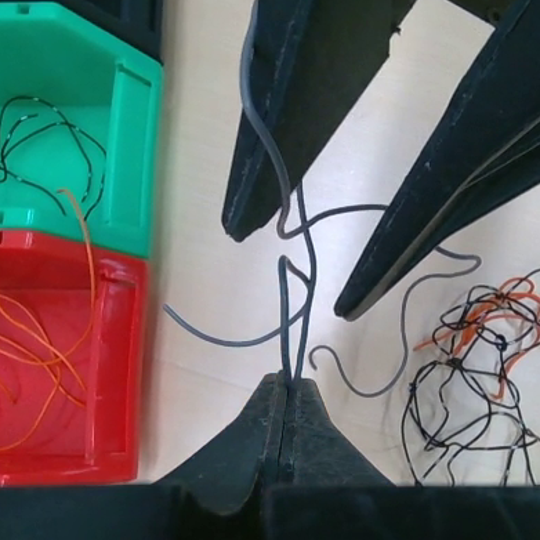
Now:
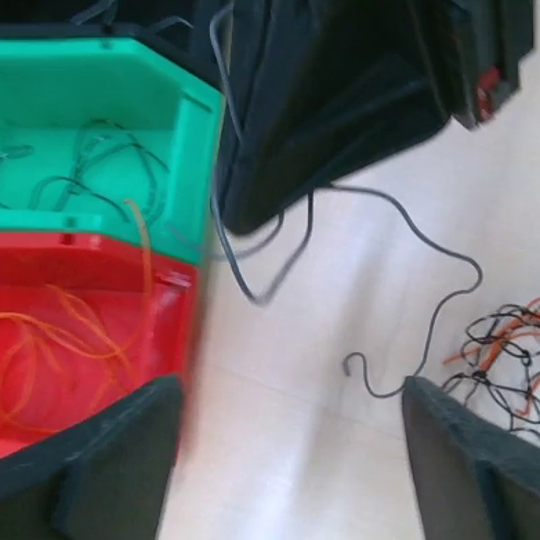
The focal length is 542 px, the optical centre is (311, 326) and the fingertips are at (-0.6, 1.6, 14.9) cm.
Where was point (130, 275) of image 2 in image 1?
[71, 272]
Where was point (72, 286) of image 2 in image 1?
[5, 287]
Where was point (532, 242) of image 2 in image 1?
[500, 221]
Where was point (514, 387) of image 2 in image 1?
[487, 371]
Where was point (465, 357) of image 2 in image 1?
[436, 342]
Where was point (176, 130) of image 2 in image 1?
[112, 107]
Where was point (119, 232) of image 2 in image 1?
[55, 228]
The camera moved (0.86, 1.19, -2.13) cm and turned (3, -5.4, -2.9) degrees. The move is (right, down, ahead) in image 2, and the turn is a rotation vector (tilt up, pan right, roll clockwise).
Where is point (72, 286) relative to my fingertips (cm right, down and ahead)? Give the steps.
In image 1: (5, 287)
Lens distortion: small
With the camera's turn undone = (5, 287) rotated by (-3, 5.4, 2.9) degrees = (71, 303)
Disparity in y = 303 - 286 = 17 px
Pixels from centre = 303 - 326 = -23 px
Depth = (focal length * move down - pixels from centre * move ahead) / disparity = (542 * 1.19 - (-23) * (-2.13)) / 17 = (644.98 - 48.99) / 17 = 595.99 / 17 = 35.1 cm
Right of the camera = (x - centre x) * depth / focal length = (72 - 311) * 35.1 / 542 = -15.5 cm
Down from the camera = (y - centre y) * depth / focal length = (286 - 326) * 35.1 / 542 = -2.6 cm
From the fingertips = (right, down, depth) - fingertips = (-15.5, -2.6, 35.1) - (-0.6, 1.6, 14.9) = (-14.9, -4.2, 20.2) cm
Between the fingers? no
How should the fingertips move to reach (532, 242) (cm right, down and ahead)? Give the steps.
In image 1: (500, 221)
Lens distortion: small
With the camera's turn undone = (500, 221) rotated by (-3, 5.4, 2.9) degrees = (562, 258)
Disparity in x = 562 - 532 = 30 px
Pixels from centre = 562 - 311 = 251 px
Depth = (focal length * move right - pixels from centre * move ahead) / disparity = (542 * 0.86 - 251 * (-2.13)) / 30 = (466.12 - (-534.63)) / 30 = 1000.75 / 30 = 33.4 cm
Right of the camera = (x - centre x) * depth / focal length = (532 - 311) * 33.4 / 542 = 13.6 cm
Down from the camera = (y - centre y) * depth / focal length = (242 - 326) * 33.4 / 542 = -5.2 cm
From the fingertips = (right, down, depth) - fingertips = (13.6, -5.2, 33.4) - (-0.6, 1.6, 14.9) = (14.2, -6.8, 18.5) cm
Between the fingers? no
